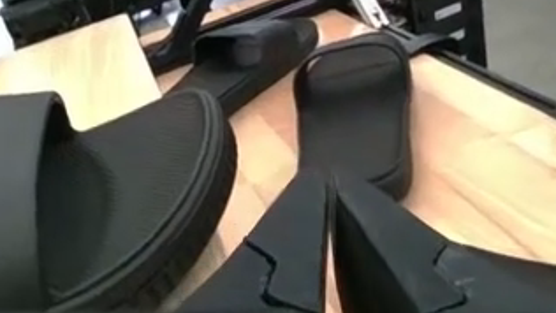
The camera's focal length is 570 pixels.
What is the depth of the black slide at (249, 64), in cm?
63.2
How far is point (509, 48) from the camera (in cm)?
224.4
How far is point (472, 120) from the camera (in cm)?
46.9
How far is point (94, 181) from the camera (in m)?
0.201
